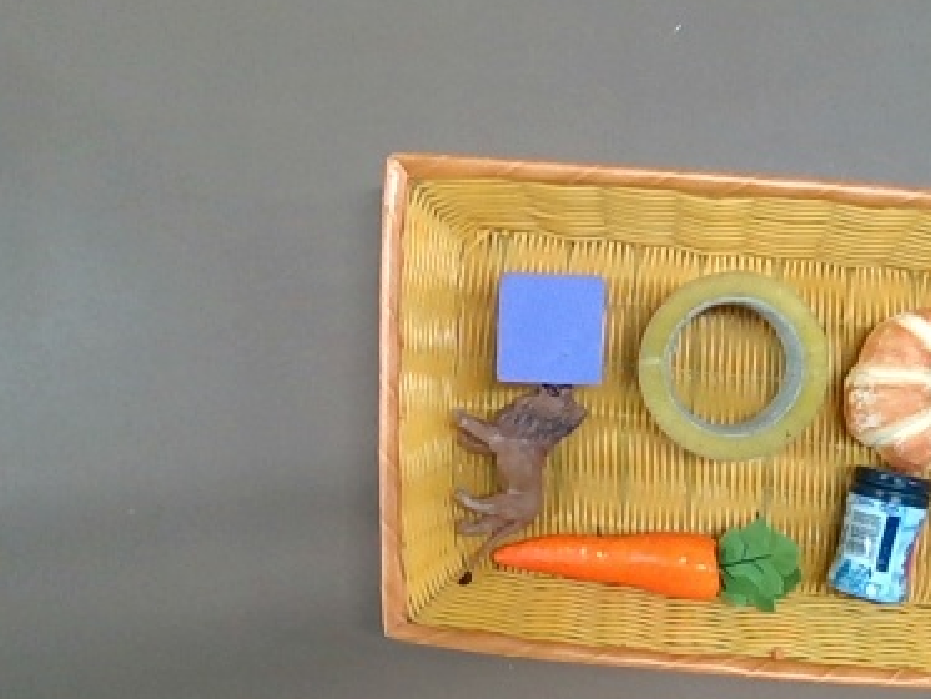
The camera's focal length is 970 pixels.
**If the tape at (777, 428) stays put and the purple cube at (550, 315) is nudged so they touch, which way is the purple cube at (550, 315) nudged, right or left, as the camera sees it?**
right

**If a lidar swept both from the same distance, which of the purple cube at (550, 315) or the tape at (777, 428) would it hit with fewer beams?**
the purple cube

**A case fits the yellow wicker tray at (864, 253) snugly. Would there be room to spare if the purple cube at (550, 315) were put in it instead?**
yes

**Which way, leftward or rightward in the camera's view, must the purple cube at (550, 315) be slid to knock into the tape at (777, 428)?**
rightward

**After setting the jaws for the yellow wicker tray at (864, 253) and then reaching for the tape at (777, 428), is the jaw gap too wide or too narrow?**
too wide

